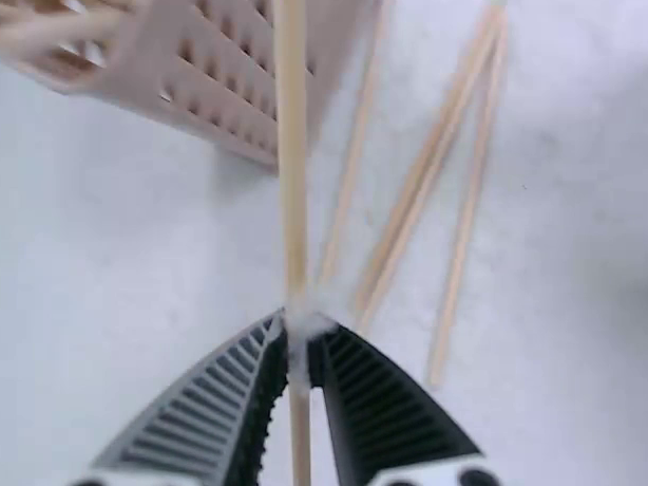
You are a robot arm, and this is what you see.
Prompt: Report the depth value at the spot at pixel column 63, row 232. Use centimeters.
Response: 32.2 centimeters

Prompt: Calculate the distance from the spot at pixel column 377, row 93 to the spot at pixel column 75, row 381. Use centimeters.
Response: 27.4 centimeters

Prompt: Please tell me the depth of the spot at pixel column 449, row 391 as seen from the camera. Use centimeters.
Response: 26.5 centimeters

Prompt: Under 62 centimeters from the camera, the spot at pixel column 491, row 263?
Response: yep

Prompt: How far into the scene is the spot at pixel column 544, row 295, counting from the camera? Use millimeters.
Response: 252 millimeters

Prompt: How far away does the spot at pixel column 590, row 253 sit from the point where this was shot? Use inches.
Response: 9.7 inches

